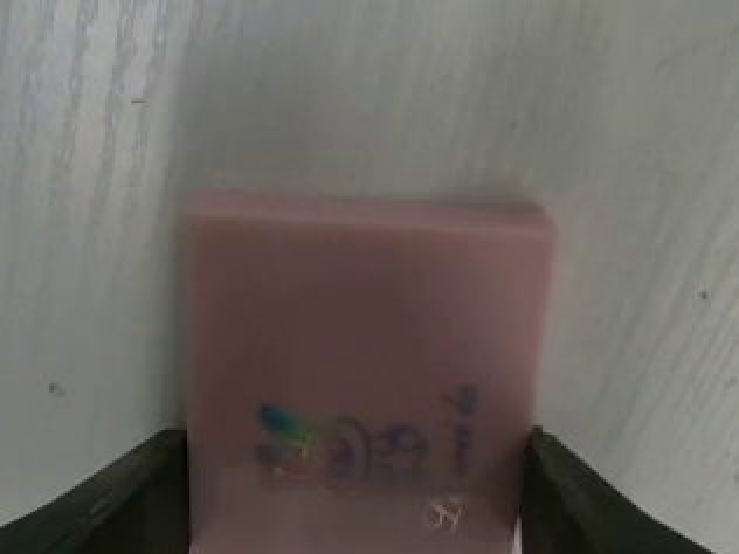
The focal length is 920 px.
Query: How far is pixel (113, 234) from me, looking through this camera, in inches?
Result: 5 in
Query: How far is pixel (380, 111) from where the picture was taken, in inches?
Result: 5 in
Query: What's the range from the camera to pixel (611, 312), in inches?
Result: 5 in
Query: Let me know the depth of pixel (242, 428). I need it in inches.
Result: 5 in
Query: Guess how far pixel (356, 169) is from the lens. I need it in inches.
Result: 5 in
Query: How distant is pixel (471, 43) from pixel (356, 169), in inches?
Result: 1 in
